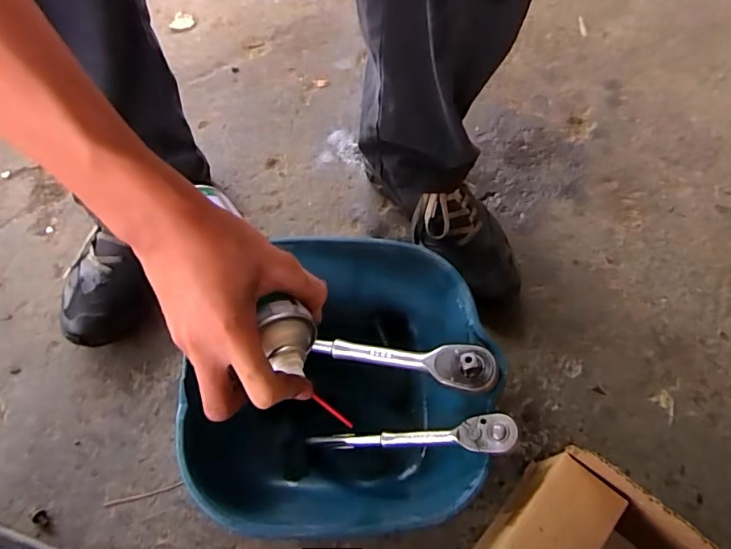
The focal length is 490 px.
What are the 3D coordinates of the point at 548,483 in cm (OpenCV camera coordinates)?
(14.1, 16.1, 37.8)

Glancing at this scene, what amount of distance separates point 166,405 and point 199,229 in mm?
296

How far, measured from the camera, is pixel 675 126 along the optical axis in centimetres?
66.6

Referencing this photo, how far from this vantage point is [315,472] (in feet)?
1.504

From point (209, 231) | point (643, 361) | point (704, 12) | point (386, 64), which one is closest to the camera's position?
point (209, 231)

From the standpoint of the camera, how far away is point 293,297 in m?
0.321

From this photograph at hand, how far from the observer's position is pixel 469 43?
1.250 feet

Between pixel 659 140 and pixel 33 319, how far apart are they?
2.626 feet

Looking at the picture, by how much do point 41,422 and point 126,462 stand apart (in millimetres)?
103

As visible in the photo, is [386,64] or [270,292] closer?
[270,292]

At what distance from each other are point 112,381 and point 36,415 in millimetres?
77

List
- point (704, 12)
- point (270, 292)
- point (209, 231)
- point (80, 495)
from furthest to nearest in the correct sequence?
point (704, 12), point (80, 495), point (270, 292), point (209, 231)

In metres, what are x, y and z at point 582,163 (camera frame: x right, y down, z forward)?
(0.282, -0.144, 0.641)

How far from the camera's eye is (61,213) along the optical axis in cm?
62.1

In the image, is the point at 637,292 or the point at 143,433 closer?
the point at 143,433

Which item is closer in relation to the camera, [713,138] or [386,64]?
[386,64]

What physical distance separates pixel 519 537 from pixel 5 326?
0.564 m

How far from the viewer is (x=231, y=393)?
0.989 ft

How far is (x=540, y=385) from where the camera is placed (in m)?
0.504

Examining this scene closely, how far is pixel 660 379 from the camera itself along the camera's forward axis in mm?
503

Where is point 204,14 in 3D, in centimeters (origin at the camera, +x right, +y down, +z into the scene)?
(-25.9, -41.9, 79.6)

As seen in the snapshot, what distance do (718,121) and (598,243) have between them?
0.278 meters

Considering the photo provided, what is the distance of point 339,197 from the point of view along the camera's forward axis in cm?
62.2
